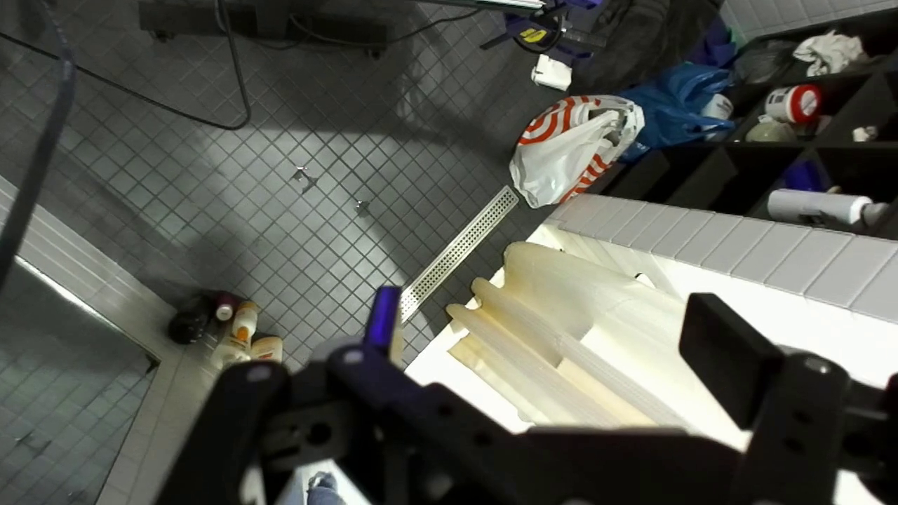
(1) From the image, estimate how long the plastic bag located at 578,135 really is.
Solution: about 0.37 metres
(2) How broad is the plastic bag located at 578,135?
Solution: about 0.24 metres
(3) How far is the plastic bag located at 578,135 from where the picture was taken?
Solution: about 1.39 metres
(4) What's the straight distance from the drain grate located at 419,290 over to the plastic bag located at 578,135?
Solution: about 0.64 metres
